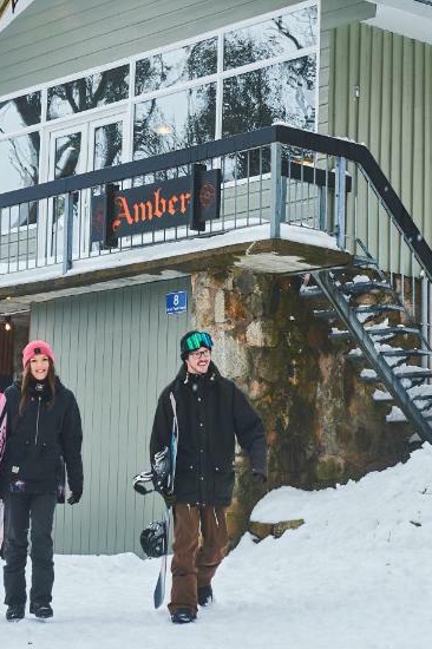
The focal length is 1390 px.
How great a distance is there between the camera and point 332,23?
514 inches

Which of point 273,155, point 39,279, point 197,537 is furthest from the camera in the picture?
point 39,279

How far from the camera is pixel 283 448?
41.4 feet

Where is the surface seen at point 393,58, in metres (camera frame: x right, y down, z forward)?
(1.76, -2.64, 13.79)

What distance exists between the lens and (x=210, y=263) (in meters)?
12.3

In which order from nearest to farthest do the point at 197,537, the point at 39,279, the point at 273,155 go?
the point at 197,537 < the point at 273,155 < the point at 39,279

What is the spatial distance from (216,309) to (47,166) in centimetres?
466

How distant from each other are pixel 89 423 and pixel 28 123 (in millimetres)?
4579

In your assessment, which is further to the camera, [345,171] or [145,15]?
[145,15]

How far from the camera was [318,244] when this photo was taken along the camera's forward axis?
462 inches

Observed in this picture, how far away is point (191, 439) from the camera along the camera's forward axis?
892cm

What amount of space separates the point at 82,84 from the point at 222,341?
4.83 meters

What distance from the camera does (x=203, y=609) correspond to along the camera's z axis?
9.06 metres

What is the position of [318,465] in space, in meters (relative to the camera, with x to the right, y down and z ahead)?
(0.94, 1.30, 12.80)

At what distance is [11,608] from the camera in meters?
8.63

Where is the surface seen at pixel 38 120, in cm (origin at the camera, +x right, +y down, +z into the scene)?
(-212, -243, 1645)

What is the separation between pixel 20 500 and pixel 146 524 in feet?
13.6

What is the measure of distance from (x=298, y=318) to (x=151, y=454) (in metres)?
4.17

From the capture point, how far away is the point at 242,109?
13.9m

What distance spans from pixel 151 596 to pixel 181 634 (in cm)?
207

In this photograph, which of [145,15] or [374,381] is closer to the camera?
[374,381]

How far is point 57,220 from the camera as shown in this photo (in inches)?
614

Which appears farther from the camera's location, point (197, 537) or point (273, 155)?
point (273, 155)
